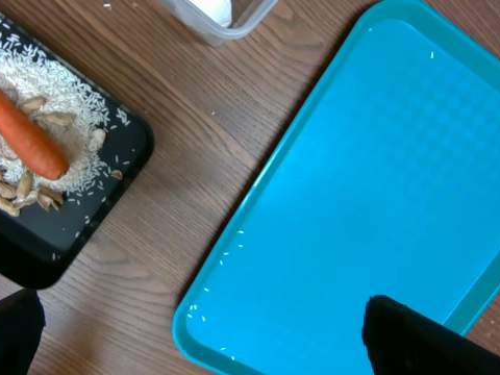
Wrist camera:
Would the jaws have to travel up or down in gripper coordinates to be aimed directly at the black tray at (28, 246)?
down

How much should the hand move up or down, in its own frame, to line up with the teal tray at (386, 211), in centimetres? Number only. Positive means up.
-10.5

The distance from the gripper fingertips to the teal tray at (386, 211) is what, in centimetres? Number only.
32.1

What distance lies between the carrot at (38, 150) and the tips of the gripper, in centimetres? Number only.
23.7

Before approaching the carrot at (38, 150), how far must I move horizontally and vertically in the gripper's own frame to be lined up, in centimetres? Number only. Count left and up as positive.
13.7, -2.2

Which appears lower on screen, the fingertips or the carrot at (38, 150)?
the fingertips

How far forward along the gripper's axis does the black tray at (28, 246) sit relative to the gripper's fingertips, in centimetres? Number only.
19.9

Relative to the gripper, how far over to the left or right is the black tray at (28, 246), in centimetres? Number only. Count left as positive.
17.2

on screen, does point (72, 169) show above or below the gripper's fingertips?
above

